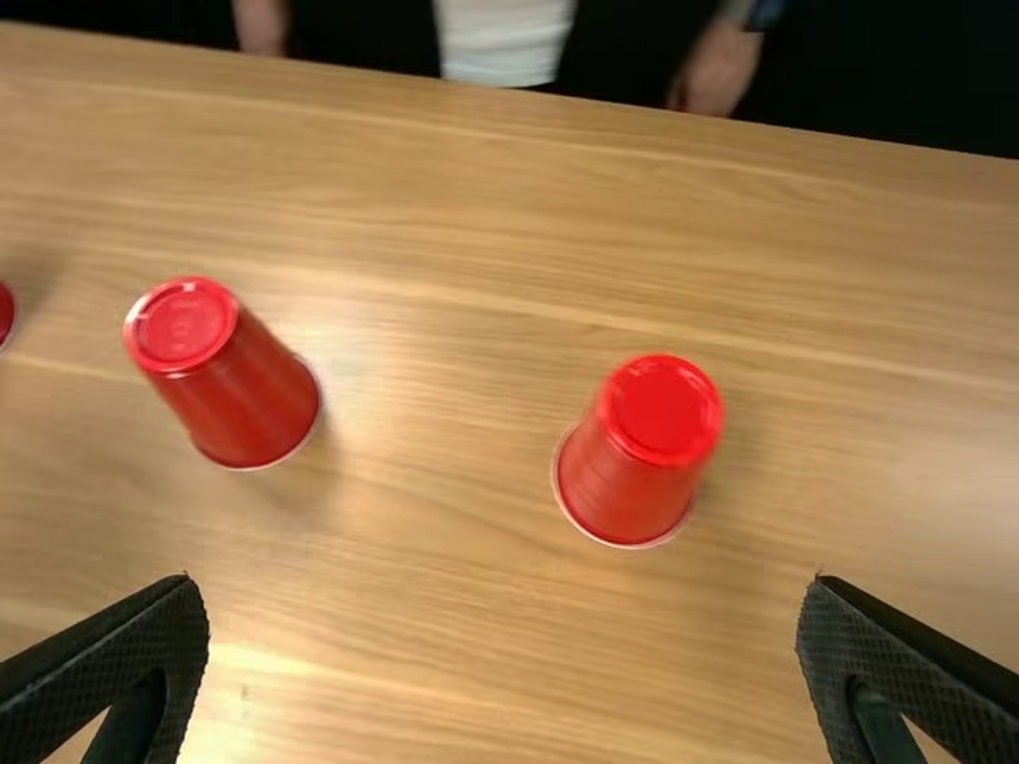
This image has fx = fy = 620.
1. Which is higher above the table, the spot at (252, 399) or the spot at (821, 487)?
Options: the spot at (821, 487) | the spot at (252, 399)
the spot at (252, 399)
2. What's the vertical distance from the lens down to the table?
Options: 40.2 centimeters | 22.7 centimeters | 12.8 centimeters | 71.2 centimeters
40.2 centimeters
